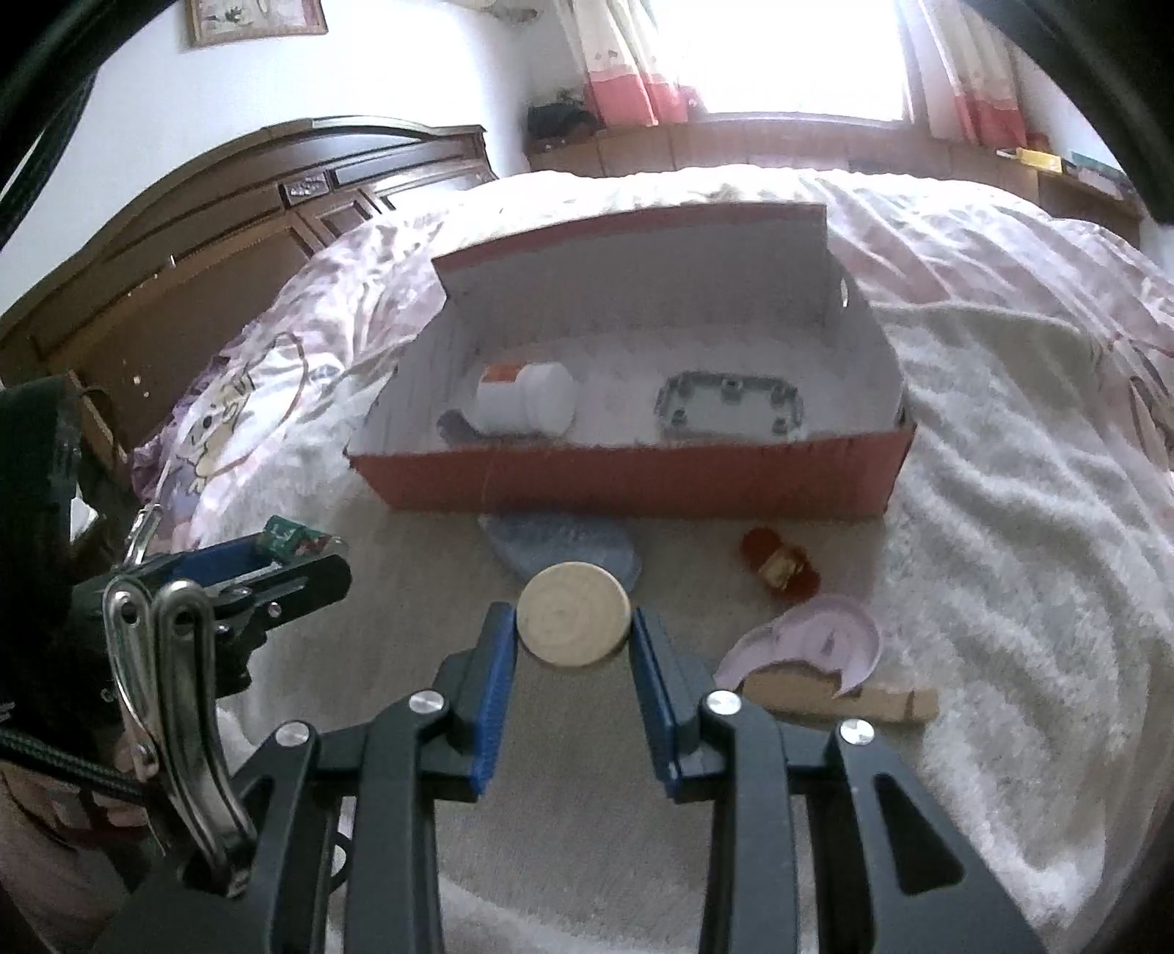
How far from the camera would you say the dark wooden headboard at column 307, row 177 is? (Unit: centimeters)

88.1 centimeters.

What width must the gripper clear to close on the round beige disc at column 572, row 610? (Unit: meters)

0.030 meters.

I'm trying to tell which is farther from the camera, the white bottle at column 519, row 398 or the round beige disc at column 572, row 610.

The white bottle.

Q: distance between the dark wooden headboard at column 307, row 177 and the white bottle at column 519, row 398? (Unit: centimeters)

132.3 centimeters.

